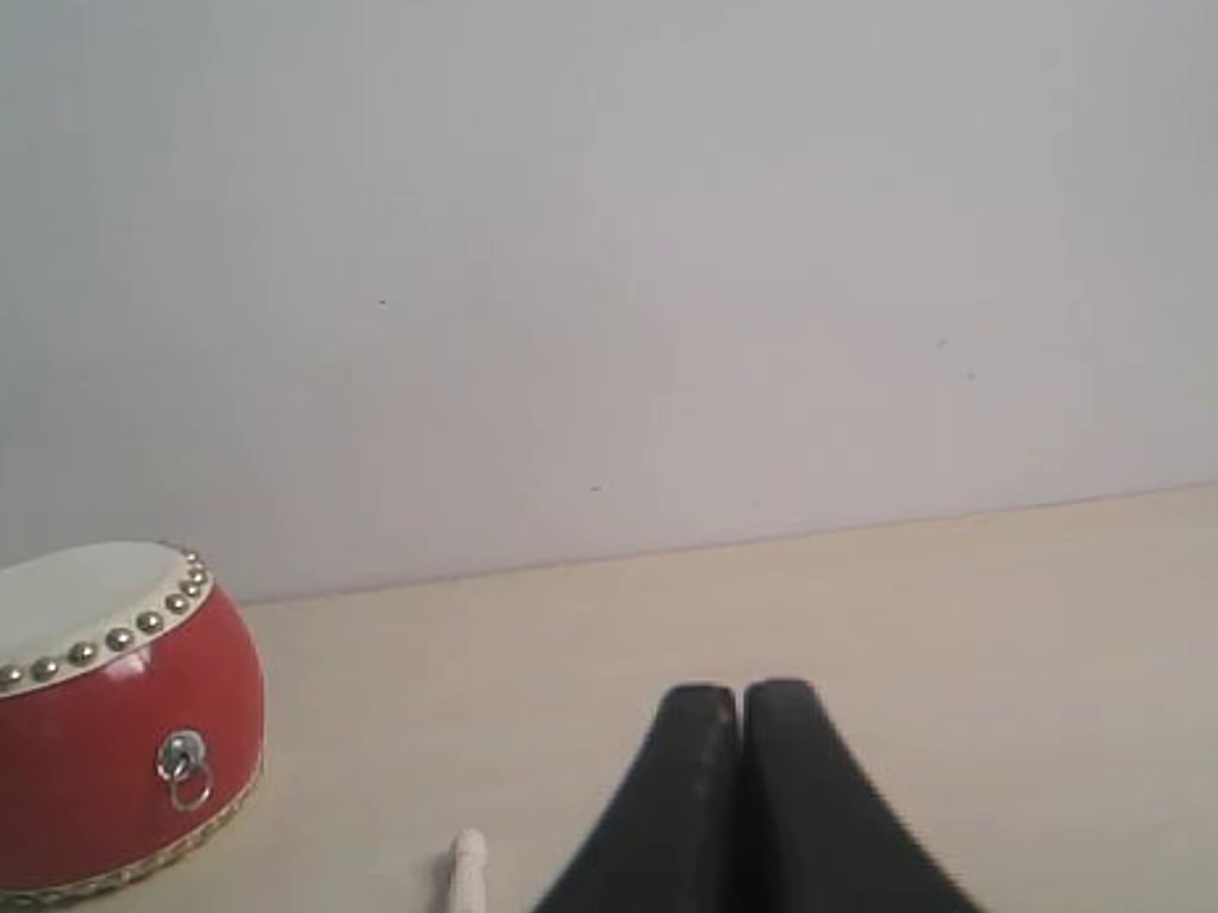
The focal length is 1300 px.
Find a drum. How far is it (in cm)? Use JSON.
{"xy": [75, 705], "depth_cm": 47.5}
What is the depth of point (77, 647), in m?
0.48
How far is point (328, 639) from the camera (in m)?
0.68
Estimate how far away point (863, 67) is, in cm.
61.8
